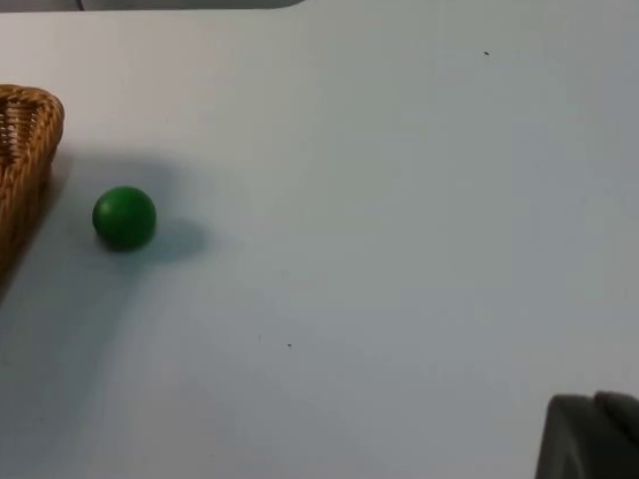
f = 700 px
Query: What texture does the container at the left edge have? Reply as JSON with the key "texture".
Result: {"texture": "woven"}
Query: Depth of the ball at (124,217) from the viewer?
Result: 18.9 in.
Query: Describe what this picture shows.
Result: A green ball sits on a pale, mostly empty surface beside a brown wicker basket at the left edge, with part of a dark gripper in the lower right corner.
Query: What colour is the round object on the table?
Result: Dark green
